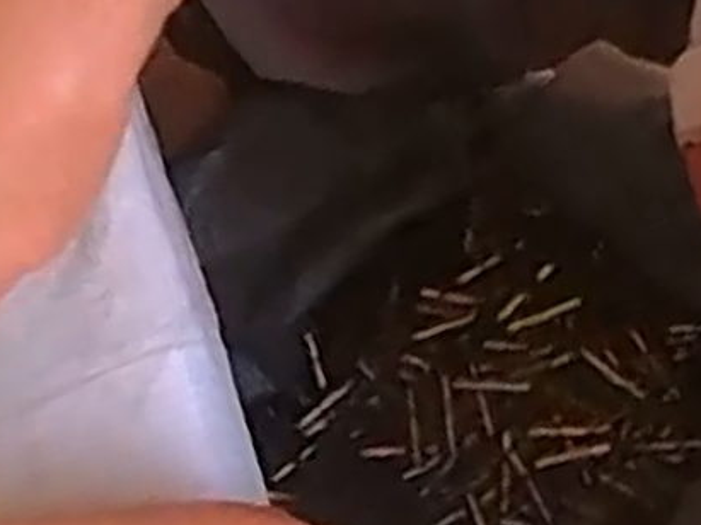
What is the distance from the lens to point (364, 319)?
0.69 meters

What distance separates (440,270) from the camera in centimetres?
68.6

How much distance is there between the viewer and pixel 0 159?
30.5 cm

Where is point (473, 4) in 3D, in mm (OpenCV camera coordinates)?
(44, -92, 460)

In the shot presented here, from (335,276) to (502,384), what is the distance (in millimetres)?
101

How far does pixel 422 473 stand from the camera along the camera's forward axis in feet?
2.19

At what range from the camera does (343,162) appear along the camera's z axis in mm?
665

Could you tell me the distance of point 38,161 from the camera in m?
0.31

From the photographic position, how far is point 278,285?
0.65 meters

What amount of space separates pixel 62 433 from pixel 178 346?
0.04 meters

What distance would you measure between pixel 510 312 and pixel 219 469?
1.032 ft

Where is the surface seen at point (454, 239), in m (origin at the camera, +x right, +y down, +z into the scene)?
(0.055, -0.012, 0.679)

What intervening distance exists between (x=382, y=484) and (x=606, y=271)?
6.36 inches

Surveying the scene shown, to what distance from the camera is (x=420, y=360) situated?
669 mm

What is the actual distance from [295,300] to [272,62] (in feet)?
0.67

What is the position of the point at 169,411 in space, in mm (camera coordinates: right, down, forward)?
(-51, 43, 375)

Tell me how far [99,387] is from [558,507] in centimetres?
32.5

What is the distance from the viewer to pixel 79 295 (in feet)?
1.27
